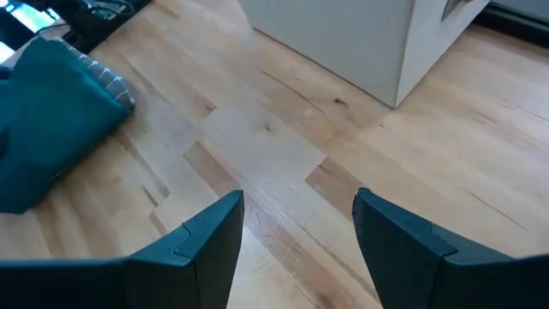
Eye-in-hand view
Input: Identify whether the teal cloth near column 62, row 112 is left or right of the gripper in the image.
A. left
B. right
Output: A
Input: Robot self-check: advance 700 mm in gripper direction; still short of the teal cloth near column 62, row 112?
A. Yes
B. No
Output: B
